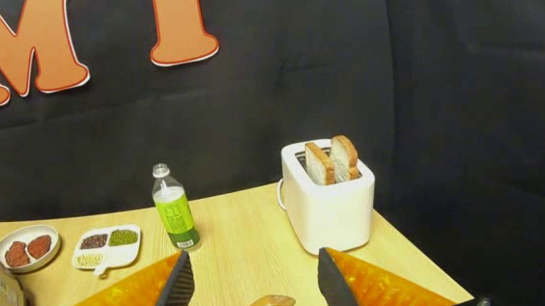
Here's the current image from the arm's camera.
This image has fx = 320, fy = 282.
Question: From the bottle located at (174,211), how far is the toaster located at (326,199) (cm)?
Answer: approx 27.5 centimetres

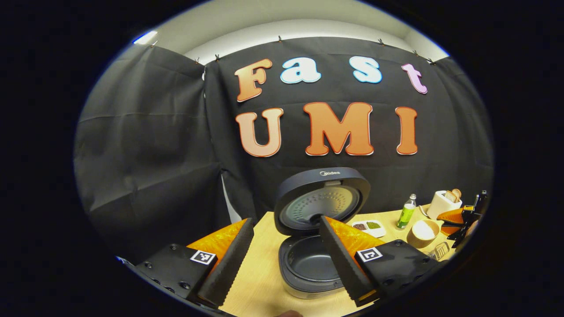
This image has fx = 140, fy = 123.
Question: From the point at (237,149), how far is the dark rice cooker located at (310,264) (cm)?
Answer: approx 91.1 centimetres

